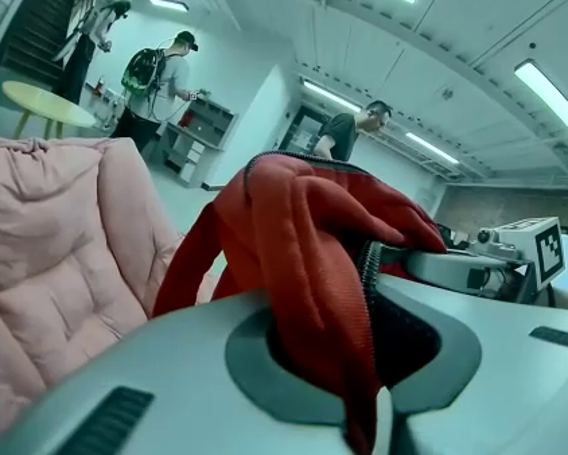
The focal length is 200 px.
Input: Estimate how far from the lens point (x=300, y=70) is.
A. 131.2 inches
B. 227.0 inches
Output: A
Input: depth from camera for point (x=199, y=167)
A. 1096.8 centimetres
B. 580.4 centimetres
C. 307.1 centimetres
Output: C
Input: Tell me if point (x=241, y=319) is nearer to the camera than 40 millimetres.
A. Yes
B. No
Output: B
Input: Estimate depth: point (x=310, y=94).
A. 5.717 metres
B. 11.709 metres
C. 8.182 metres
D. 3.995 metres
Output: D
